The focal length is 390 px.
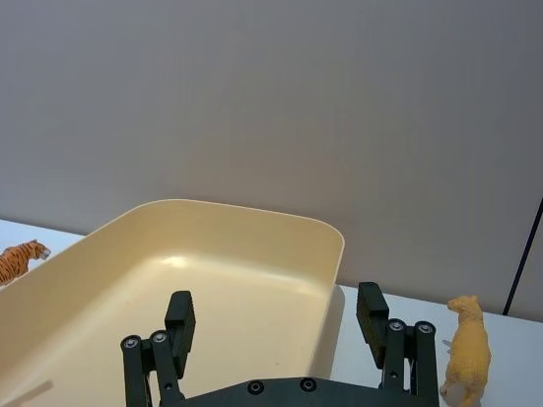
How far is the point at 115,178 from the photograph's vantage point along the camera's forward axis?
1.662ft

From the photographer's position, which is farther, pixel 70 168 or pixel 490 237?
pixel 70 168

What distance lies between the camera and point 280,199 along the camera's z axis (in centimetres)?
45.3

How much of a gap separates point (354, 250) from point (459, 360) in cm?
17.8

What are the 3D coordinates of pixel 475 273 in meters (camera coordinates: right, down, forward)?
(0.222, 0.076, 0.419)

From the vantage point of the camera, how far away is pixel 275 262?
45.8 cm

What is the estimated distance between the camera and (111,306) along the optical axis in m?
0.40

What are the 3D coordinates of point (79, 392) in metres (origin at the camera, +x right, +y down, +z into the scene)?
(-0.160, 0.158, 0.314)

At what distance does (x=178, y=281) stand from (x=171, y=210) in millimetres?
87

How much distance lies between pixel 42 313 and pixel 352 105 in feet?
1.15

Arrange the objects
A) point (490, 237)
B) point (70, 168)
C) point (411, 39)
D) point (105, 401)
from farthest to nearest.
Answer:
point (70, 168) → point (490, 237) → point (411, 39) → point (105, 401)

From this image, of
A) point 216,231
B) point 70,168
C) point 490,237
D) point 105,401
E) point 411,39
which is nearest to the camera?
point 105,401

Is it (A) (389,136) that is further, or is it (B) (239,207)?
(B) (239,207)

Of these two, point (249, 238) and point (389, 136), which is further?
point (249, 238)

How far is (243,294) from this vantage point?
438 millimetres

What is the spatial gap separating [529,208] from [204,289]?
352mm

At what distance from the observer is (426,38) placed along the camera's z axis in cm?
35.6

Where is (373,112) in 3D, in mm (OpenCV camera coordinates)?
(102, -91, 391)

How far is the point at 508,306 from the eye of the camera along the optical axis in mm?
423

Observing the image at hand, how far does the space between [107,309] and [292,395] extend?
34.4 centimetres

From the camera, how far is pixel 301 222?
43.7 centimetres

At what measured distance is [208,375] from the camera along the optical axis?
1.105ft

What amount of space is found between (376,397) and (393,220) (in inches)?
13.17
